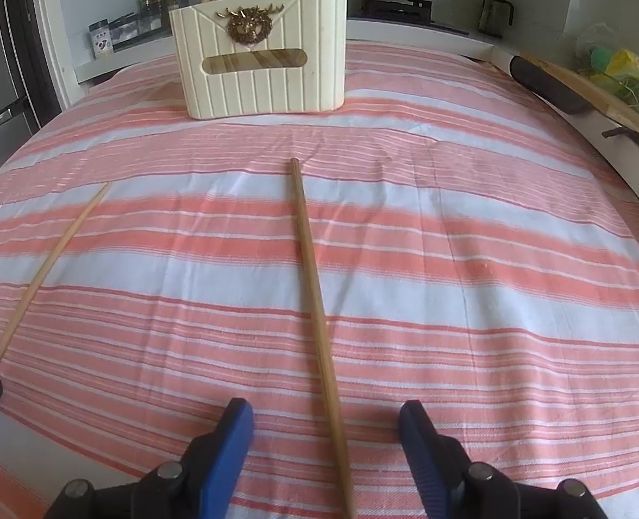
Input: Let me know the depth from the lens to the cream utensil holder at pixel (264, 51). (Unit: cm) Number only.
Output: 26.0
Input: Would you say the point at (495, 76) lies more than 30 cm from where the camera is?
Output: yes
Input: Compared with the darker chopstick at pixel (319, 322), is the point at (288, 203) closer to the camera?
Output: no
